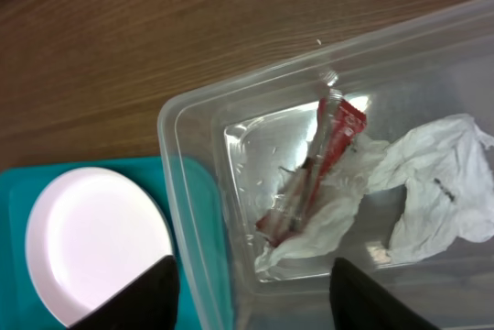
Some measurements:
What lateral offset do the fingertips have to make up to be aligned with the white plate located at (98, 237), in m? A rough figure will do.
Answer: left: 0.18 meters
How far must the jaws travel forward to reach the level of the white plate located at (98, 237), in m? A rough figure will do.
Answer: ~0.20 meters
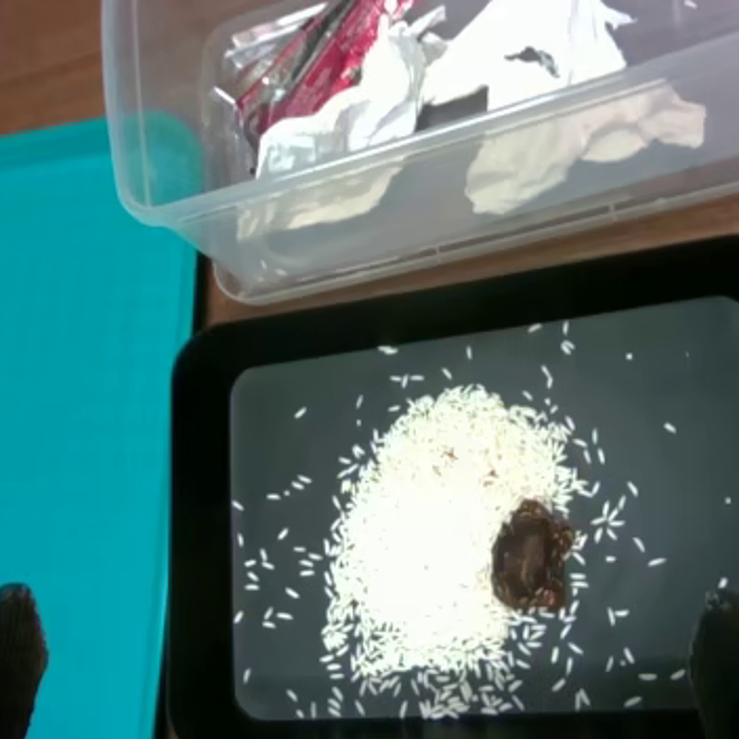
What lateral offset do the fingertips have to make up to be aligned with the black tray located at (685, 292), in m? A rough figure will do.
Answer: right: 0.14 meters
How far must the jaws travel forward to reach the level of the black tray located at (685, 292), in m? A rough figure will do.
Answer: ~0.22 meters
